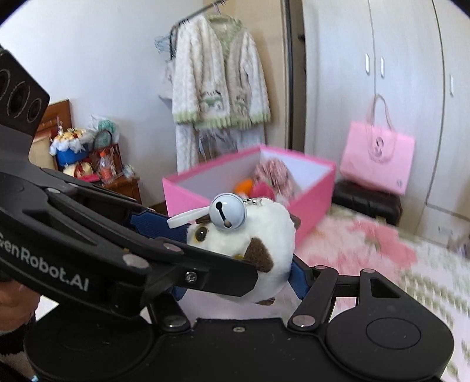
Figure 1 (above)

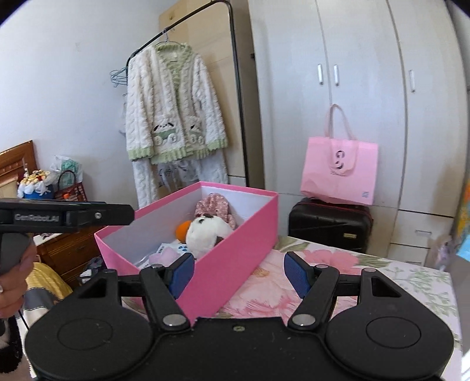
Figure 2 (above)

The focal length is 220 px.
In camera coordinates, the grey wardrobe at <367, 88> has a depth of twenty-seven inches.
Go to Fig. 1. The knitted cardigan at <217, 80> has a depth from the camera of thirty-seven inches.
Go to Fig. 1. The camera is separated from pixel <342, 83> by thirty-two inches.
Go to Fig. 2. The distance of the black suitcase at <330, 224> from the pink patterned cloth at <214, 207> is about twenty-one inches.
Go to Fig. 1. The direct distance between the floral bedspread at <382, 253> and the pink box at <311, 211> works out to six inches.
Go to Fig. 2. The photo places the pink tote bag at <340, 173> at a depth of thirty-two inches.
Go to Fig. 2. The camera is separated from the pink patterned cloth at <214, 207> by nineteen inches.
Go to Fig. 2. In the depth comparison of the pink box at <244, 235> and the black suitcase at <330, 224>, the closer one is the pink box.
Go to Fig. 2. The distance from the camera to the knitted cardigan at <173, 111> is thirty-eight inches.
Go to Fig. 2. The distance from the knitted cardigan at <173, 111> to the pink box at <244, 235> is thirty-five inches.
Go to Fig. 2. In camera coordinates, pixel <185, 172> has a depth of fifty-eight inches.
